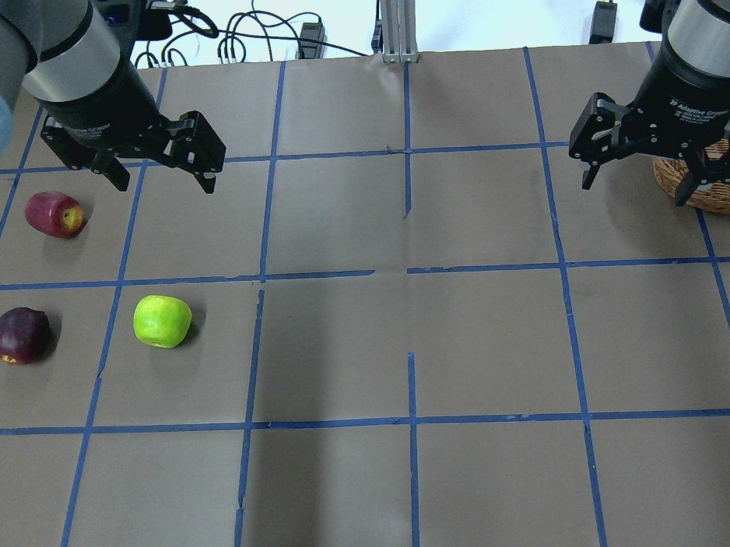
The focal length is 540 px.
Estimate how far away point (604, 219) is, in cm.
90.7
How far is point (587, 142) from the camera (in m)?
0.496
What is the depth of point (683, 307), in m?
0.833
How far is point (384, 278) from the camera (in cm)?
88.1
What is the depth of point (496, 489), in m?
0.742
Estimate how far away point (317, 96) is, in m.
1.044
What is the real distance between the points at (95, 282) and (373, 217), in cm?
47.6
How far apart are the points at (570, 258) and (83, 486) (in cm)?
80.2
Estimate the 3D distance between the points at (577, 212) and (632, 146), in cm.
44.0
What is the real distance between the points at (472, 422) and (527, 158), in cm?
47.2
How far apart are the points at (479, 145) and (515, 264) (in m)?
0.247
